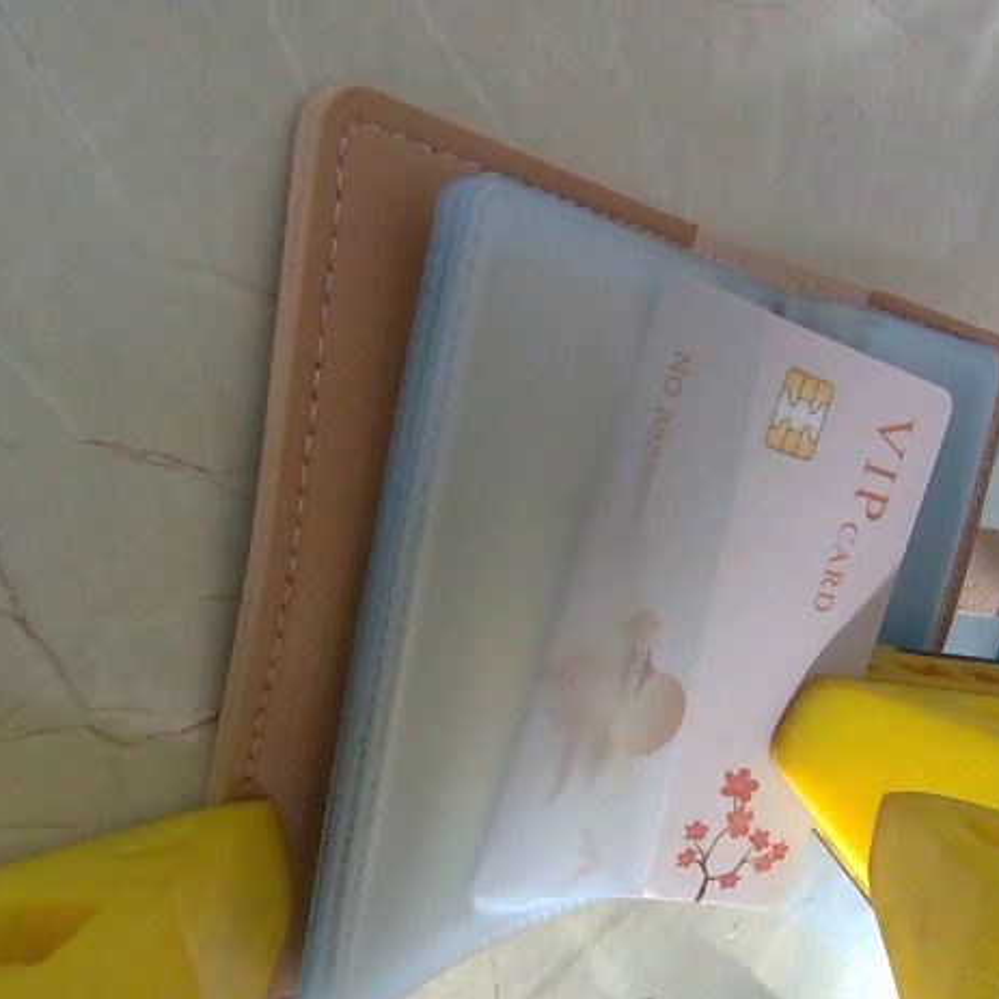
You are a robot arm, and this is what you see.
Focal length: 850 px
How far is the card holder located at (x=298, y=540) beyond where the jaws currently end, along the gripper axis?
about 7 mm
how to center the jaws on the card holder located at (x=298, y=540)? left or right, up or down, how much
left: 27 mm and up: 34 mm
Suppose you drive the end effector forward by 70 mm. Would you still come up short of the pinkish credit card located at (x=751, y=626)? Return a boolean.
false
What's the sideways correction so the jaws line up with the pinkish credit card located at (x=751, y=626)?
right: 26 mm
